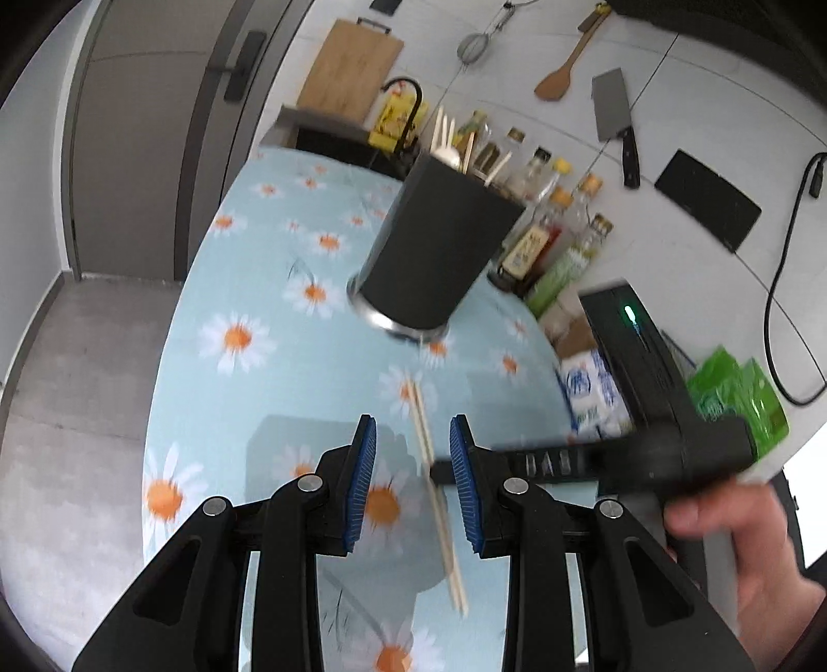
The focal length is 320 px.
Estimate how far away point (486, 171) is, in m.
0.582
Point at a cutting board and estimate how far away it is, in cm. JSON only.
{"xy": [357, 82], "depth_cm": 80.9}
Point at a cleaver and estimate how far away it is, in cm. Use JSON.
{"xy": [613, 112], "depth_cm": 38.5}
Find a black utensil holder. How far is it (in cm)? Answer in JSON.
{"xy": [446, 223], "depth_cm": 23.9}
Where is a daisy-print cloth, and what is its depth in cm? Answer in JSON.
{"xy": [271, 369], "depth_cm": 21.8}
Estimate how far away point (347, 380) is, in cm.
24.6
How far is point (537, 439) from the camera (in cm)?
30.3
